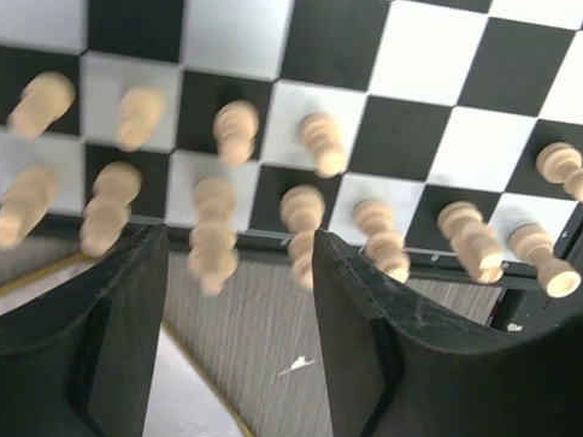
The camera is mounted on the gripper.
Input: Pulling the board seen at x=454, y=15 to centre it in the picture: is the leading edge its right or left side?
Output: left
Input: To keep a napkin apart from the board seen at x=454, y=15, which side of the photo, left or right, should it be placed on?
Output: left
